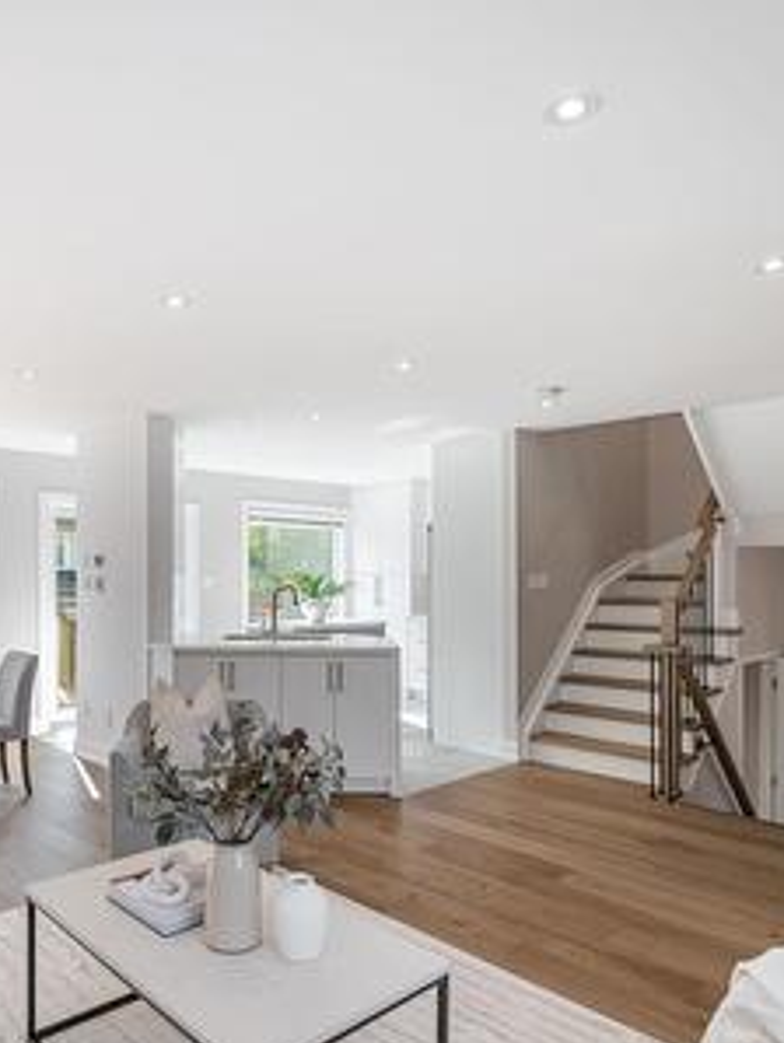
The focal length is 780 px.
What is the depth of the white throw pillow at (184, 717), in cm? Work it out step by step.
Edges: (201, 683), (200, 768)
Actual span ≈ 24.1 cm
Span in the image = √((201 - 200)² + (768 - 683)²) = 85 px
Distance = focal length · actual span / span in the image = 780 · 24.1 / 85 = 221.2 cm
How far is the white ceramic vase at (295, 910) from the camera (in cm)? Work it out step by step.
Edges: (299, 871), (299, 961)
Actual span ≈ 21.5 cm
Span in the image = 961 - 871 = 90 px
Distance = focal length · actual span / span in the image = 780 · 21.5 / 90 = 186.3 cm
